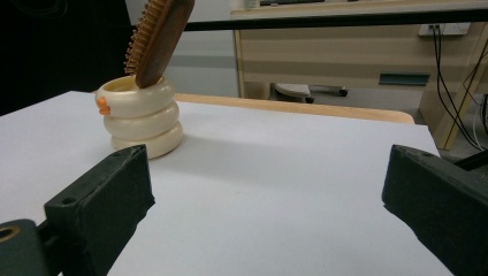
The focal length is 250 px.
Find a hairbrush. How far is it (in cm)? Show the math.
Position in the image: (158, 31)
Opposite edges: (135, 30), (174, 47)
Size in pixels = √((174 - 135)² + (47 - 30)²) = 43 px
True size ≈ 4.7 cm
Depth = focal length · true size / size in pixels = 250 · 4.7 / 43 = 27.3 cm
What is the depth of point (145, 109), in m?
0.313
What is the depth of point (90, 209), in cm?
6.1
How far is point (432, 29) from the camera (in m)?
1.088
